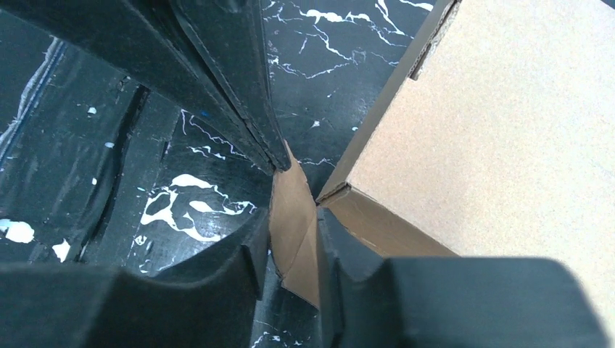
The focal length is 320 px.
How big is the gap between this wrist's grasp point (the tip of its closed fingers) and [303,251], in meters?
0.019

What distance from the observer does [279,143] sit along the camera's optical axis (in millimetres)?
126

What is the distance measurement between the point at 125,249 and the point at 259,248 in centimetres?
14.4

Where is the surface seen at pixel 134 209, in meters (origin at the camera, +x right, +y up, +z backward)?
(-0.119, -0.022, -0.213)

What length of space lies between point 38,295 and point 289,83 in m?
0.225

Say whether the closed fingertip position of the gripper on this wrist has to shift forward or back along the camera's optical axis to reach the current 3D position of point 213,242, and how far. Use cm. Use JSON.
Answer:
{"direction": "forward", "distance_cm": 5.5}

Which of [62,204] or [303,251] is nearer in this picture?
[303,251]

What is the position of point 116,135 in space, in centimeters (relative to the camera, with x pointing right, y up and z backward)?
(-13.6, 2.9, -22.2)

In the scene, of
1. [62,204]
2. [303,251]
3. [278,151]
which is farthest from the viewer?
[62,204]

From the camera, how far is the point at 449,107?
147mm

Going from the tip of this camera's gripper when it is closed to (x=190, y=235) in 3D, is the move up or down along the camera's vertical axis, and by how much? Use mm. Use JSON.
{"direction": "down", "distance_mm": 21}

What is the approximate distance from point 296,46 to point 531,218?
197mm

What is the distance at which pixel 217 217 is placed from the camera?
0.685 ft

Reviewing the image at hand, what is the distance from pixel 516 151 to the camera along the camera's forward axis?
157 millimetres

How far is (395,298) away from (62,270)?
36 millimetres

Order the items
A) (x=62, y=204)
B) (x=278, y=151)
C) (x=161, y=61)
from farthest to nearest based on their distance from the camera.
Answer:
(x=62, y=204), (x=278, y=151), (x=161, y=61)

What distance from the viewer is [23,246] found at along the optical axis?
0.197 metres

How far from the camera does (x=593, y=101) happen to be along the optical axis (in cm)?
17.0

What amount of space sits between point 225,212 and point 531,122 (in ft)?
0.603

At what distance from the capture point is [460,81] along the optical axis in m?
0.151

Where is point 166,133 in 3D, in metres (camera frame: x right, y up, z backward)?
(-0.103, 0.032, -0.228)

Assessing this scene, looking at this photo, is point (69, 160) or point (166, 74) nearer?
point (166, 74)

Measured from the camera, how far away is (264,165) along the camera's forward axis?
0.440 ft

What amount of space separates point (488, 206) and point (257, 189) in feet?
0.453

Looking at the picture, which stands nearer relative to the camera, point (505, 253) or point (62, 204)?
point (505, 253)

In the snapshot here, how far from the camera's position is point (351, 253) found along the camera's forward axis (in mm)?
89

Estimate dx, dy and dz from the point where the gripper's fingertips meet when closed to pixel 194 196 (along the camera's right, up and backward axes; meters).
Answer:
(-0.069, 0.004, -0.062)
